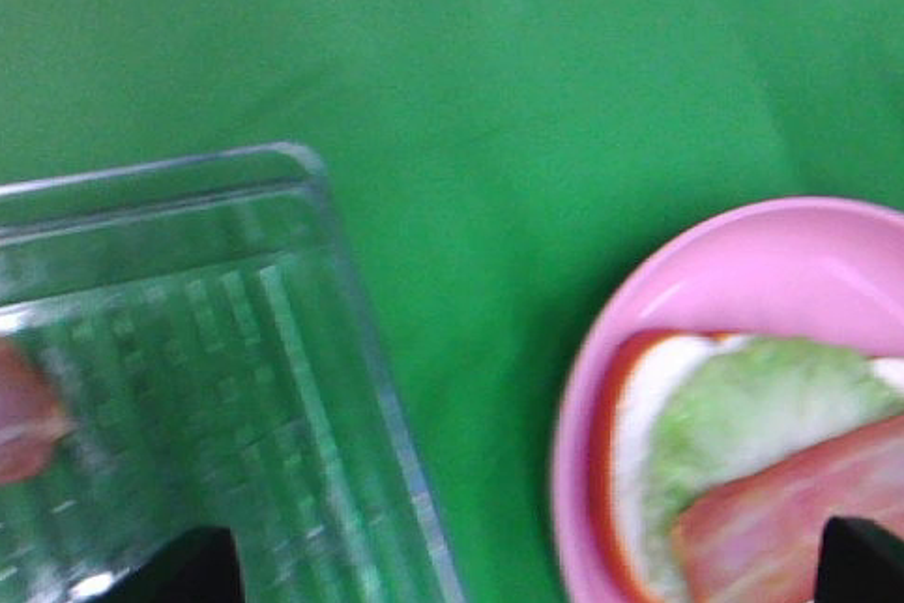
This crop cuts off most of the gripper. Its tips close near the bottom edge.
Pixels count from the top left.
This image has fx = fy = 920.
Q1. Is the plate at 843,272 beyond where the jaws end up after a 11 centimetres advance along their pointing direction? Write 1 for yes and 0 for no.
A1. 1

Q2. Which way to the plate at 843,272 from the tool tip, left or right?
A2. right

